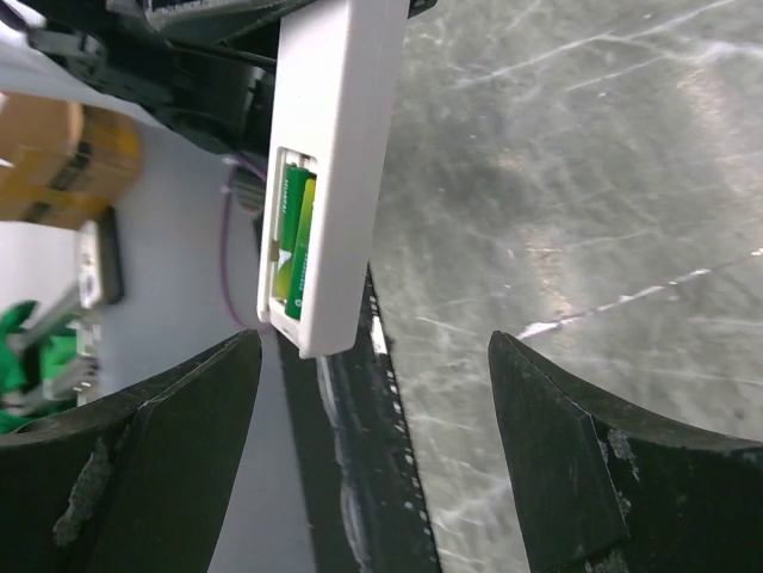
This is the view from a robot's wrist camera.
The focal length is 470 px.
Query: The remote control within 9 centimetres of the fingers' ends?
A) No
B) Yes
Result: B)
